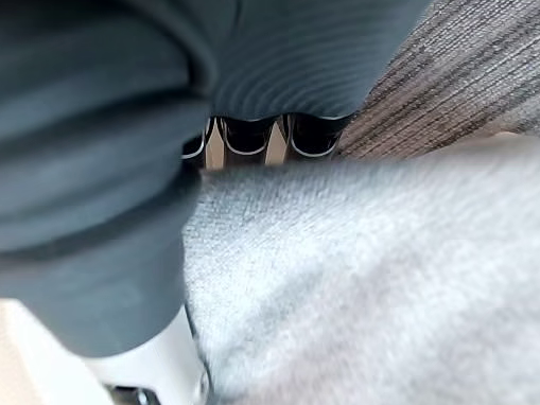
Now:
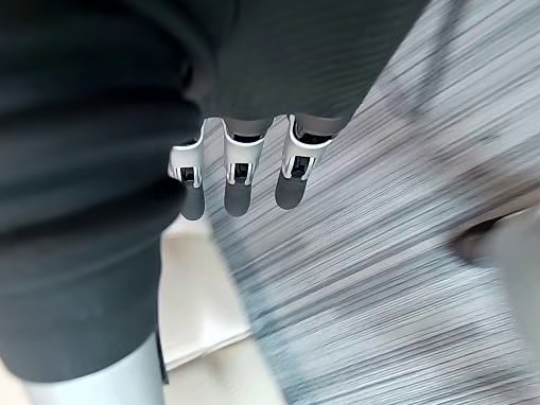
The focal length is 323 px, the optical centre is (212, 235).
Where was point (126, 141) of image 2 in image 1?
on the gripper
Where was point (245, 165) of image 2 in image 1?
moved
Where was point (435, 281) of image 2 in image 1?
out of view
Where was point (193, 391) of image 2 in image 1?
hidden
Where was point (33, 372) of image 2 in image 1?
on the gripper
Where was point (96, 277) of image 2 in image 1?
on the gripper
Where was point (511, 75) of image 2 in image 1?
out of view
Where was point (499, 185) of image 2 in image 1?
out of view
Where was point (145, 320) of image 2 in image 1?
on the gripper
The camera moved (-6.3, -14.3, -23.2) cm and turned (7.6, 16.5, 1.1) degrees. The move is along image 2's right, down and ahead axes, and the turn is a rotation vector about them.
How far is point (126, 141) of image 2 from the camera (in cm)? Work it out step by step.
Match in image 1: it moves with the camera, so can't triangulate
Depth by eye ~ 5.4 cm
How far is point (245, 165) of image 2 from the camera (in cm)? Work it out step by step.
Match in image 1: it moved, so can't triangulate
Depth by eye ~ 15.7 cm
